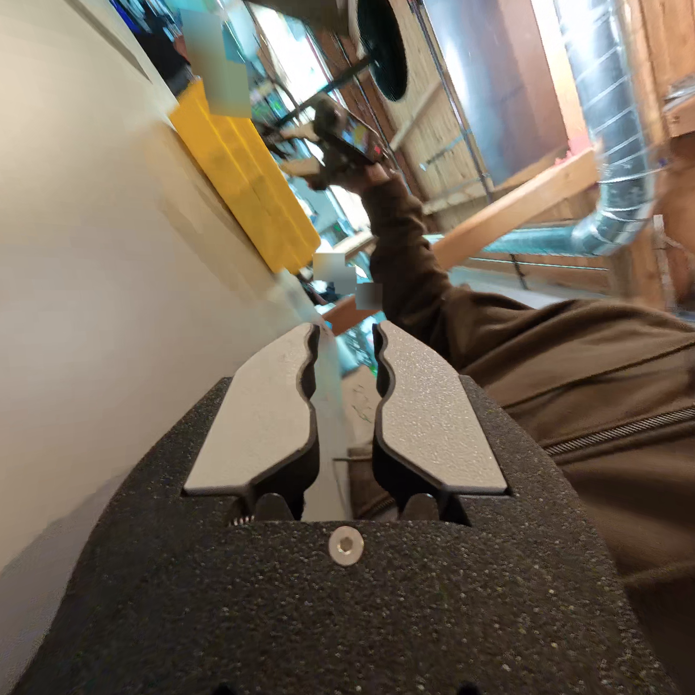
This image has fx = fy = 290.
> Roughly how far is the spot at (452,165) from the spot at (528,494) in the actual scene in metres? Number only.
5.35
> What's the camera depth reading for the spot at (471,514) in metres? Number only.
0.06
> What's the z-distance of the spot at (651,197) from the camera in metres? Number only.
1.43
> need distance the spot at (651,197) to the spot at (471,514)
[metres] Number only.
2.15
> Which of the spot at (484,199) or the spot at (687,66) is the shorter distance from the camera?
spot at (687,66)
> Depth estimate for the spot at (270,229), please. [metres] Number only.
0.48
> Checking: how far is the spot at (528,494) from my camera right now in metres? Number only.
0.06
